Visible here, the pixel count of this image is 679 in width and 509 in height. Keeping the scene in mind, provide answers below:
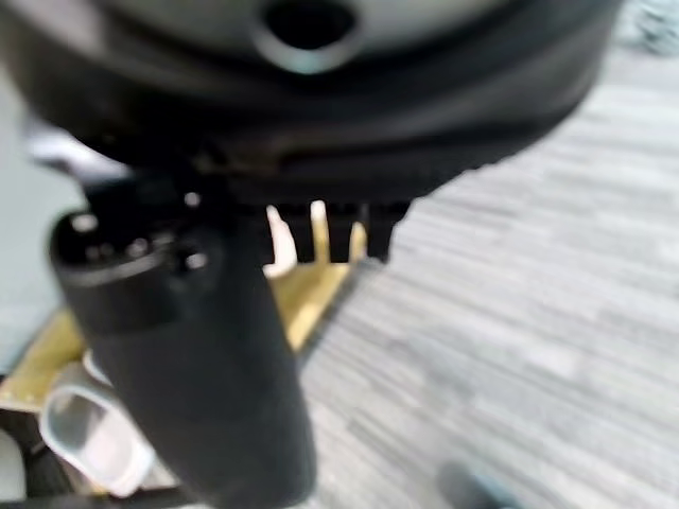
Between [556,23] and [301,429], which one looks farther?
[301,429]

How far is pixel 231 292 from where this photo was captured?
0.209 feet

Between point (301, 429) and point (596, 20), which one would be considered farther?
point (301, 429)

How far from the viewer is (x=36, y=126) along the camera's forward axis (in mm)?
47

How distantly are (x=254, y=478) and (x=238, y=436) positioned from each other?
0.016 meters

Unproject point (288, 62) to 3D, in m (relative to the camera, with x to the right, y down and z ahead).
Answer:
(-0.007, -0.026, 0.042)

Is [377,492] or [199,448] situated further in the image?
[377,492]

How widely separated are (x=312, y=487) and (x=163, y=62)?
11.0 centimetres

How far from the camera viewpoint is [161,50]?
0.040 metres

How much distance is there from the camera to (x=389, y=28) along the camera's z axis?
0.132 feet

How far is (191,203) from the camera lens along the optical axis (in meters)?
0.061

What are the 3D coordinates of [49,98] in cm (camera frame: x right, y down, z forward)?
(-3.9, -2.2, 4.3)

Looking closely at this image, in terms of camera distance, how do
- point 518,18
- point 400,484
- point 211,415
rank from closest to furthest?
point 518,18
point 211,415
point 400,484

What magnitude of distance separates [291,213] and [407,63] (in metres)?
0.063

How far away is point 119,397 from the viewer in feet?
0.203

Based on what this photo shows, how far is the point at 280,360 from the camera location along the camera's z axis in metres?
0.075

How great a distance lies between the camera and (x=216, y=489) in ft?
0.243

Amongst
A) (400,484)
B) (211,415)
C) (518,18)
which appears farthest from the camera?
(400,484)

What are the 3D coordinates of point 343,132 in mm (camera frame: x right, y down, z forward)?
(1, -20, 48)

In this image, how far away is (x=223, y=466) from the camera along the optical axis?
71mm

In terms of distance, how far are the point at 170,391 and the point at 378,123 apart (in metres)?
0.060

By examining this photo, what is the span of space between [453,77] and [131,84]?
0.140 ft

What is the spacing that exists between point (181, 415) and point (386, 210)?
75 millimetres
